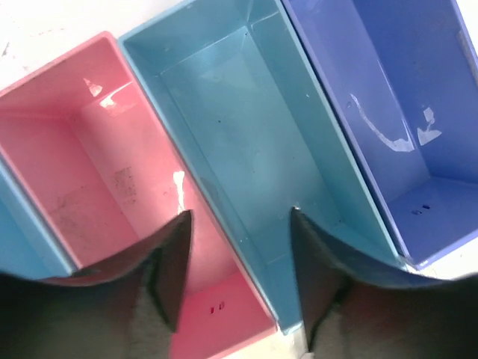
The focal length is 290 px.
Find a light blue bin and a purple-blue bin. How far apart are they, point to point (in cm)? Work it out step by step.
Light blue bin: pixel (222, 70), depth ≈ 20.3 cm
Purple-blue bin: pixel (396, 63), depth ≈ 19.5 cm
Offset in the image plane ≈ 11.7 cm
Depth offset = 20.3 − 19.5 = 0.8 cm
Distance = √(offset in the image plane² + depth offset²) = √(11.7² + 0.8²) = 11.7 cm
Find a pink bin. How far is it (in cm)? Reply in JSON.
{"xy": [88, 149], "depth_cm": 20.6}
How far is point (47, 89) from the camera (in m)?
0.148
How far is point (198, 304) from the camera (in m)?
0.210
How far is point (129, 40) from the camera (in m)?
0.132
